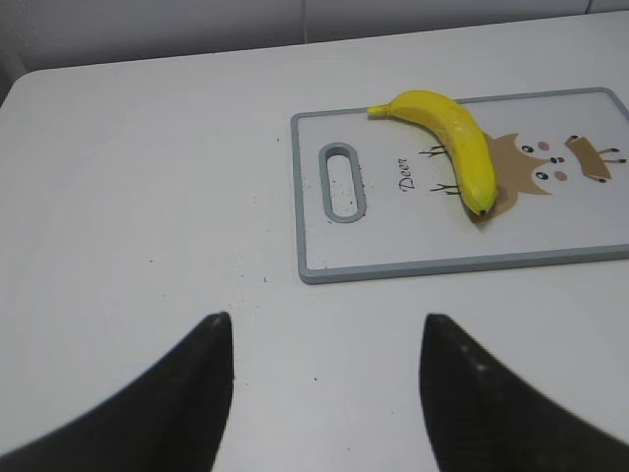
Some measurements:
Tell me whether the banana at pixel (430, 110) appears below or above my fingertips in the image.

Above

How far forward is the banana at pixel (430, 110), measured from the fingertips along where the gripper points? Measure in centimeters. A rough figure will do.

40

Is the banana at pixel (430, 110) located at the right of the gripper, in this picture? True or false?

True

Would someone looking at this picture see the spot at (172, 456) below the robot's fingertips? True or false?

True

